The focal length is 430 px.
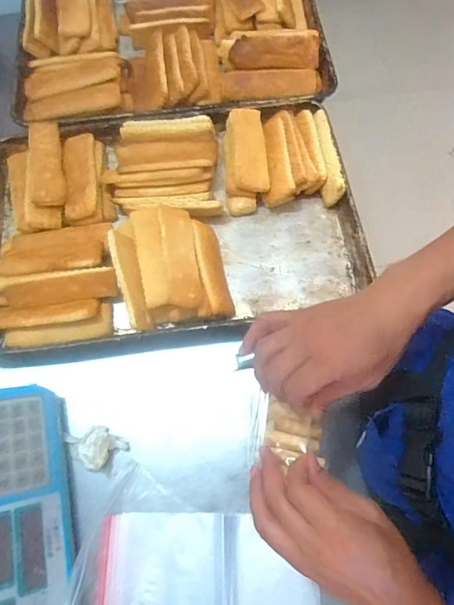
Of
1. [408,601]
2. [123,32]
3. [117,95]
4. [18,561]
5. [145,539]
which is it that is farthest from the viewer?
[123,32]

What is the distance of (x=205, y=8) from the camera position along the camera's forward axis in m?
0.854

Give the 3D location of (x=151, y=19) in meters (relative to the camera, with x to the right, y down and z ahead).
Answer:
(-0.153, -0.579, 0.848)

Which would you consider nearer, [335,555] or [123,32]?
[335,555]

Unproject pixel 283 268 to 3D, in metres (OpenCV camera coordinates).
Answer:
(0.091, -0.056, 0.688)

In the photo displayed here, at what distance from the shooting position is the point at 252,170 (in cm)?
69.7

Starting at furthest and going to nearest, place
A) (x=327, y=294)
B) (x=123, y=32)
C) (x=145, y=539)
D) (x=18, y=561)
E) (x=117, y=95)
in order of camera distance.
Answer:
(x=123, y=32) > (x=117, y=95) > (x=327, y=294) > (x=145, y=539) > (x=18, y=561)

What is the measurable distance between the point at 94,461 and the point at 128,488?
0.203 ft

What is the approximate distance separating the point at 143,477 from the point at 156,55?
73.4 centimetres

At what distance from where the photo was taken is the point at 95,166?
2.378 feet

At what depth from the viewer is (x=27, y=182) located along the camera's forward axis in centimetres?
69.0

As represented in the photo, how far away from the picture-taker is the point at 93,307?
2.083 ft

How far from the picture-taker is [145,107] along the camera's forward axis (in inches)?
31.04

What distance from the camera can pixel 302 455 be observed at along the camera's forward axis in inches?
16.47

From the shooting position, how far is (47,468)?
1.821ft

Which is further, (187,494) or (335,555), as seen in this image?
(187,494)

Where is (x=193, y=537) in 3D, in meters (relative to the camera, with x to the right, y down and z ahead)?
(-0.044, 0.304, 0.565)

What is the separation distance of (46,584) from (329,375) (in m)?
0.422

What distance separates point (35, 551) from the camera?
0.516m

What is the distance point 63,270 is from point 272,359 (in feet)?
1.242

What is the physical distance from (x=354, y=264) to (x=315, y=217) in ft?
0.351

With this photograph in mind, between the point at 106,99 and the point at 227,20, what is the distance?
330 mm

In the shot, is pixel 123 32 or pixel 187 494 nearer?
pixel 187 494
